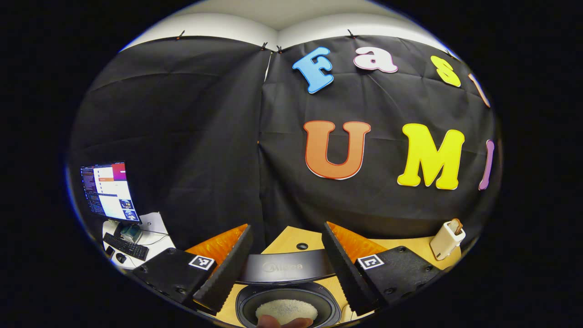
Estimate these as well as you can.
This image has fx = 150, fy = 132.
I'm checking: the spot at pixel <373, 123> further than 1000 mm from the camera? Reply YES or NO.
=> NO
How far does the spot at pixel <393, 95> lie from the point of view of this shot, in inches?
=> 16.4
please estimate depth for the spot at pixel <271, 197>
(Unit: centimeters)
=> 80.9
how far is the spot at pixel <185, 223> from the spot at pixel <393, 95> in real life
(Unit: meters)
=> 1.261
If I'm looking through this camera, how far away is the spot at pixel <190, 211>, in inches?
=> 24.4
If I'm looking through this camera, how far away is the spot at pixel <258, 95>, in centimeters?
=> 79.0
